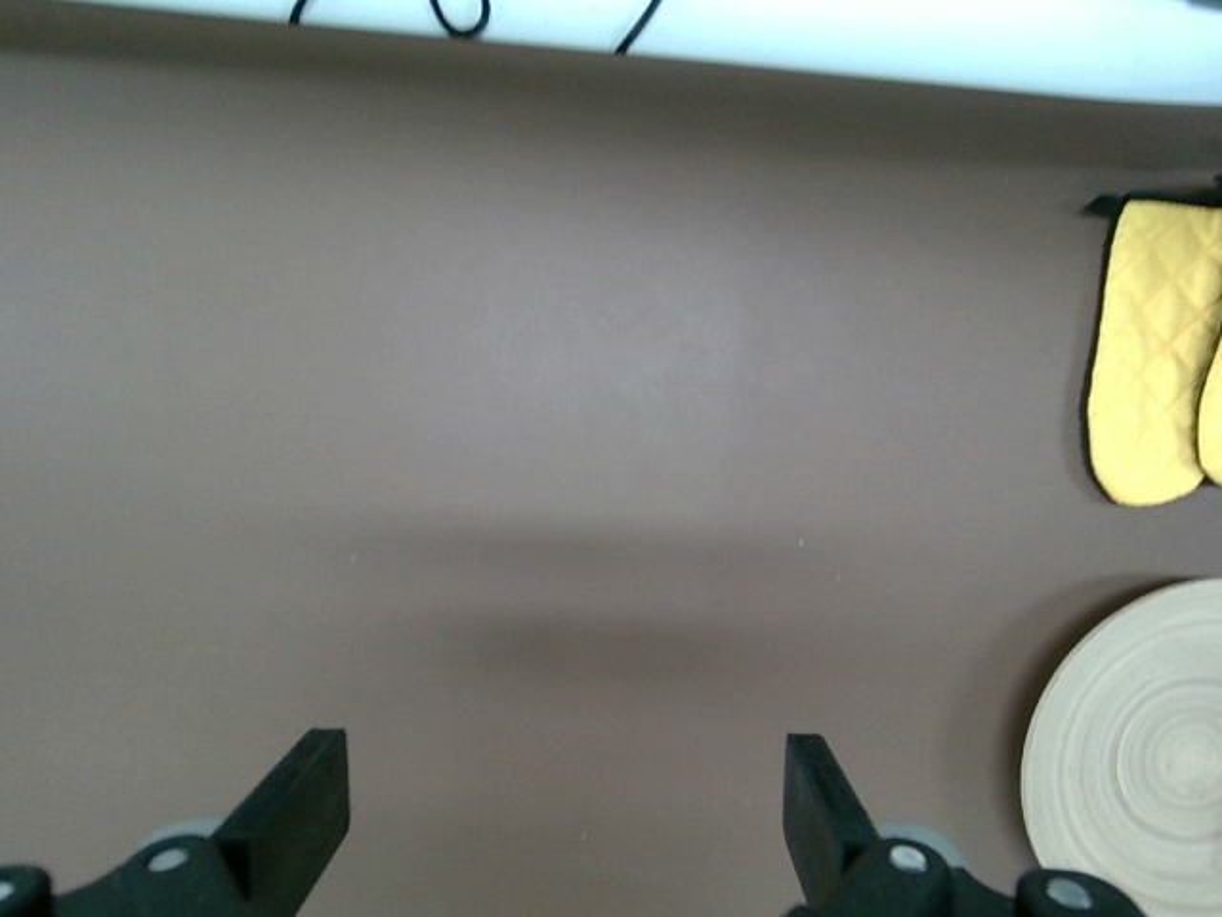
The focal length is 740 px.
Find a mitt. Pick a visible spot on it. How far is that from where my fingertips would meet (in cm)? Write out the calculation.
Where the fingertips would meet: at (570, 746), depth ≈ 16.4 cm
Mitt: at (1146, 354), depth ≈ 54.1 cm
Ahead = object depth − fingertip depth = 54.1 − 16.4 = 37.7 cm
Right of the fingertips ≈ 40.1 cm
Down from the fingertips ≈ -14.5 cm
Distance = √(ahead² + right² + down²) = √(37.7² + 40.1² + (-14.5)²) = 56.9 cm
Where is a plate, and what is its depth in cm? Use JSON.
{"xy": [1135, 746], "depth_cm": 55.7}
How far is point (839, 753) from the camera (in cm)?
56.8
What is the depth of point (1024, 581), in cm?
56.5
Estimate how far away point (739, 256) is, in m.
0.549
